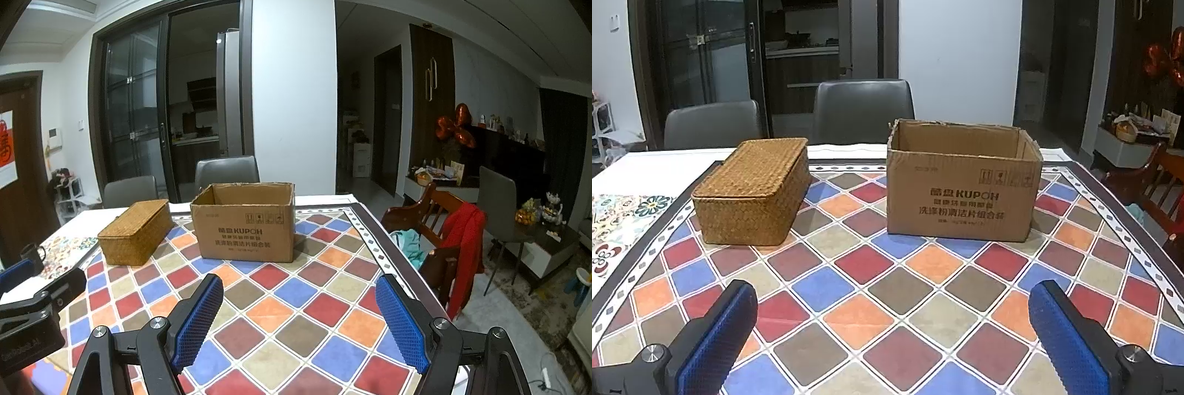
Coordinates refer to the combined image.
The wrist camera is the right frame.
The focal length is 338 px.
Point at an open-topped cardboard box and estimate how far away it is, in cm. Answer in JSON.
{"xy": [961, 180], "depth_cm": 48.7}
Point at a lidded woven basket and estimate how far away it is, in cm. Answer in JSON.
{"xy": [753, 189], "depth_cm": 50.1}
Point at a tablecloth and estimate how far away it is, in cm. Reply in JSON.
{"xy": [897, 337], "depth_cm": 37.3}
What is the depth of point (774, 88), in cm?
350.8
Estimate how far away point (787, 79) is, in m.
3.476
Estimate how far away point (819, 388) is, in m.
0.307
